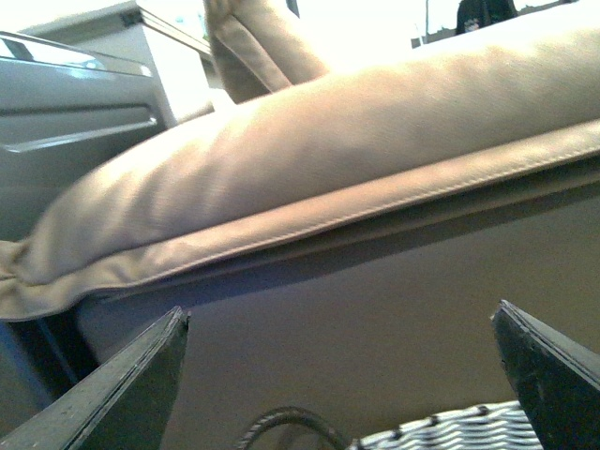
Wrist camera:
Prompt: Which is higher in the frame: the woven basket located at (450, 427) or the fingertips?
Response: the fingertips

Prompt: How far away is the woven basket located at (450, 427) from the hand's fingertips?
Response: 11.8 in

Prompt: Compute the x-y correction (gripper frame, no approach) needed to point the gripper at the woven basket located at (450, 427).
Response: 4.9 in right, 9.7 in down

